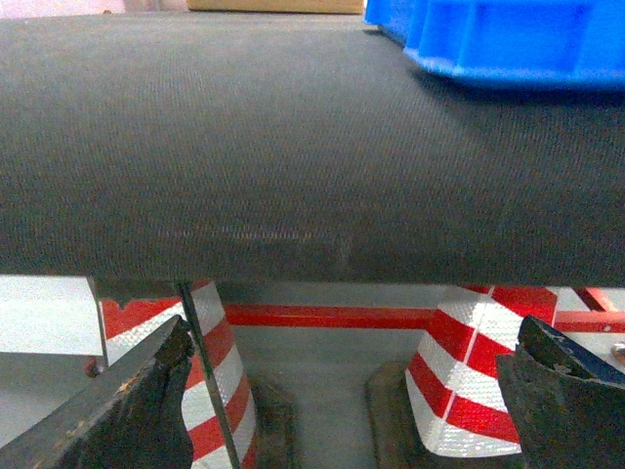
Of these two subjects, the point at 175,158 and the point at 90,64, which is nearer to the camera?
the point at 175,158

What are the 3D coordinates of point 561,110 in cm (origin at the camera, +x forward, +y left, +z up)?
(16.0, -9.7, 5.4)

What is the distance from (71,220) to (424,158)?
0.13 metres

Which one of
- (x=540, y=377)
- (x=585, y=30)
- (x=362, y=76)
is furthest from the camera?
(x=362, y=76)

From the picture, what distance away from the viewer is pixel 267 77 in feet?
0.66

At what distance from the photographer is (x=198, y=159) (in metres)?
0.15

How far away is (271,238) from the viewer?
15.0cm

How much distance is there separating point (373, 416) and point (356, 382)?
10.7 centimetres

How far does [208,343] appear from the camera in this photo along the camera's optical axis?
52.3cm

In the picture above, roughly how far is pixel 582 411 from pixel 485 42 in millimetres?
128

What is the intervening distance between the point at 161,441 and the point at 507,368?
0.278ft

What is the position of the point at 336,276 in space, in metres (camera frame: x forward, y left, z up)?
(0.154, -0.006, -0.013)

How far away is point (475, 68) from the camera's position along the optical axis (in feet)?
0.49

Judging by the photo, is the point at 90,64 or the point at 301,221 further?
the point at 90,64

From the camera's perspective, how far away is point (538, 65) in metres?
0.15

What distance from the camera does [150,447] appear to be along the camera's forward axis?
0.08 meters

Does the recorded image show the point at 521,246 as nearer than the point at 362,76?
Yes

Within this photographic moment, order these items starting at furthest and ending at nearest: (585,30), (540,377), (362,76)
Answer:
(362,76), (585,30), (540,377)

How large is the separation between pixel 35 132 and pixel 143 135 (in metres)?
0.04

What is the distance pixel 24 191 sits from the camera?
14.6 cm

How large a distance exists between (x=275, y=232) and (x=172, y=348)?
69 mm

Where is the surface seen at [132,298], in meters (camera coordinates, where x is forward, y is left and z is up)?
(0.457, 0.220, -0.064)

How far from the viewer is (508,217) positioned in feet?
0.48
